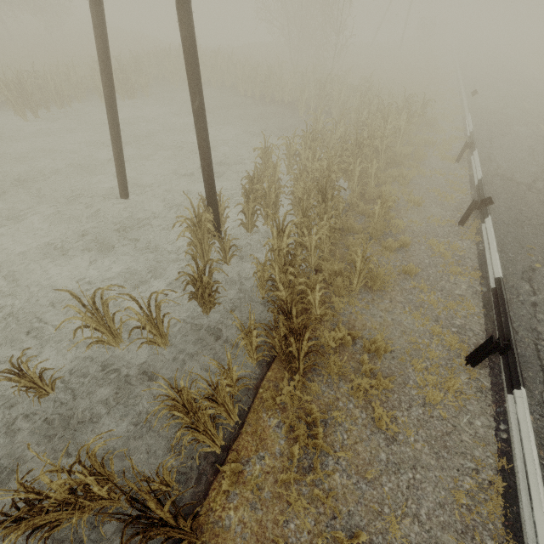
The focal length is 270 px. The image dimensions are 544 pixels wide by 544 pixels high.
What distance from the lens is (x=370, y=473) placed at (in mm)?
3832

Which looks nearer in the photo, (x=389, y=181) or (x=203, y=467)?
(x=203, y=467)

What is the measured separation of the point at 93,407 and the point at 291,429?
11.3 ft

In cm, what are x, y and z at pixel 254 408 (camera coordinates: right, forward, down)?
(-30, 470, 235)

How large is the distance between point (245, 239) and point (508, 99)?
892 inches

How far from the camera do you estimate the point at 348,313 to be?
5961mm

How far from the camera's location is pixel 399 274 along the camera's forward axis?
6863 millimetres

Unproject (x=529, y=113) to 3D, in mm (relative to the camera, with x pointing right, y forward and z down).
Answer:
(15539, 16438, -9580)

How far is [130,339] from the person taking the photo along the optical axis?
18.5 feet

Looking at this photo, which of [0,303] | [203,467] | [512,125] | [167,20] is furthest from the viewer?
[167,20]

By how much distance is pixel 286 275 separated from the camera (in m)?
5.55

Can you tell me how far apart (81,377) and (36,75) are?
16524 mm

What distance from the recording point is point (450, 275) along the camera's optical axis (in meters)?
6.90

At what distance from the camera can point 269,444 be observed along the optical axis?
4211 millimetres

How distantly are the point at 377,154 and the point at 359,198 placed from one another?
2.97 metres

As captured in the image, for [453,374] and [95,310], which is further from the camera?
[453,374]

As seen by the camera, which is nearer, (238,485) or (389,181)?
(238,485)

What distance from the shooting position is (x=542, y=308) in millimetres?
6008

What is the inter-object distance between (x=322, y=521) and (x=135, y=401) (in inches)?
136

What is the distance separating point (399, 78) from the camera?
20.7 meters

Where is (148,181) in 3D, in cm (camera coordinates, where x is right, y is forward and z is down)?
(-461, 1014, -337)

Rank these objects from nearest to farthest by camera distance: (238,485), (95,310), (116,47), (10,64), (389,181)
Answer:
(238,485)
(95,310)
(389,181)
(10,64)
(116,47)
